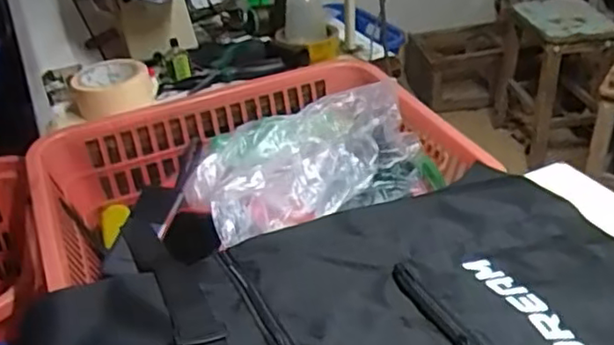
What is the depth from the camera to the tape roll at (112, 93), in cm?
88.4
